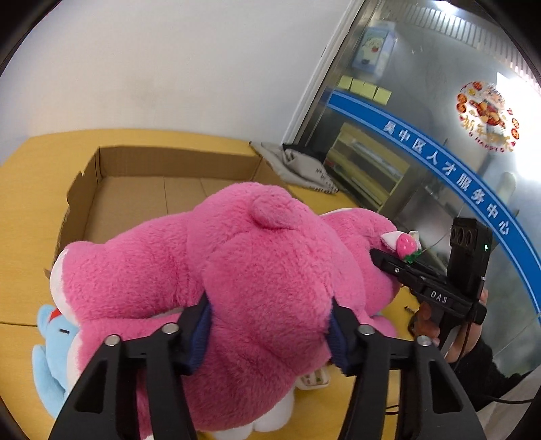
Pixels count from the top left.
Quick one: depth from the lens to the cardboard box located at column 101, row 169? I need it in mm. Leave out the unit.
352
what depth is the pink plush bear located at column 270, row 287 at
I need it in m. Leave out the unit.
0.10
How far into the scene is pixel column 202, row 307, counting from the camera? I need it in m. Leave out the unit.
0.10
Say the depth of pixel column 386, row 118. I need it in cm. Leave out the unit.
72
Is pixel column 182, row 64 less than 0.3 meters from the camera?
nope
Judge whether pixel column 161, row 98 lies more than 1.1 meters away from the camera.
nope
